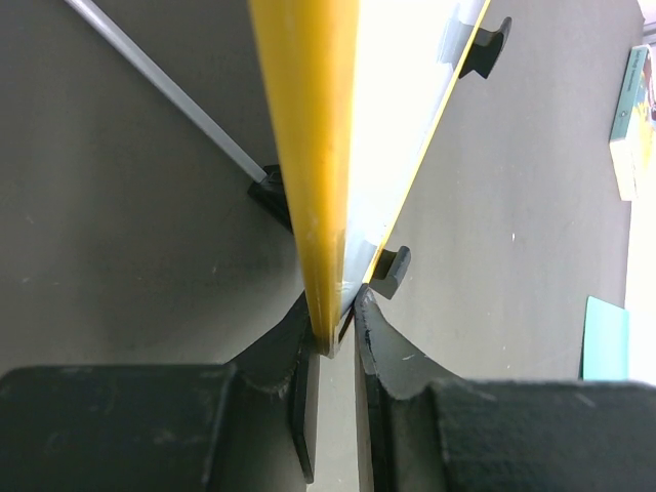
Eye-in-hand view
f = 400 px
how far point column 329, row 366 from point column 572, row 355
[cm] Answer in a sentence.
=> The distance separating point column 329, row 366 and point column 572, row 355 is roughly 41.1 centimeters.
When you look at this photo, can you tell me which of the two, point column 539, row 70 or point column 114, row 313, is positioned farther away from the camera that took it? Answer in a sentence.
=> Between point column 539, row 70 and point column 114, row 313, the greater distance from the camera belongs to point column 539, row 70.
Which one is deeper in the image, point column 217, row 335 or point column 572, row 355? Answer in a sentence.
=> Of the two, point column 572, row 355 and point column 217, row 335, the farther is point column 572, row 355.
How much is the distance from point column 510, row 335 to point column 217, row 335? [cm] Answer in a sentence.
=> The straight-line distance between point column 510, row 335 and point column 217, row 335 is 26.8 centimeters.
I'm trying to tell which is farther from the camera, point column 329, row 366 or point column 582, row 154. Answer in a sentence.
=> Between point column 582, row 154 and point column 329, row 366, the one that lies farther from the camera is point column 582, row 154.
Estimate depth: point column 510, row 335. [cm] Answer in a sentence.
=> In this image, the depth of point column 510, row 335 is roughly 32.6 centimeters.
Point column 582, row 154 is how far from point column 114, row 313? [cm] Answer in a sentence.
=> Between point column 114, row 313 and point column 582, row 154, the distance is 49.3 centimeters.
